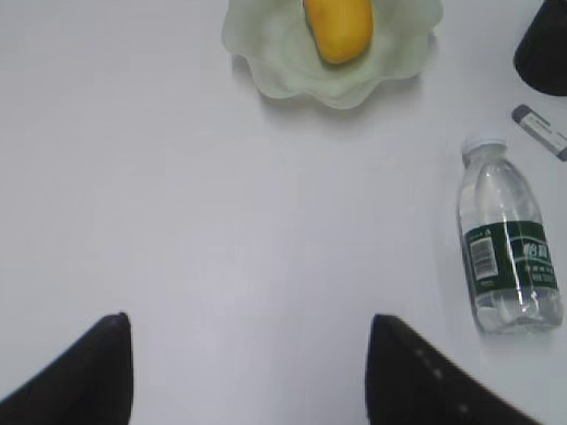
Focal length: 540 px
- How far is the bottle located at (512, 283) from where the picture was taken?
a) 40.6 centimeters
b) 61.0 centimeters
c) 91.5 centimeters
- a
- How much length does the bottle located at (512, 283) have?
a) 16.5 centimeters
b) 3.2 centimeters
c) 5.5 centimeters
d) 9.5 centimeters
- a
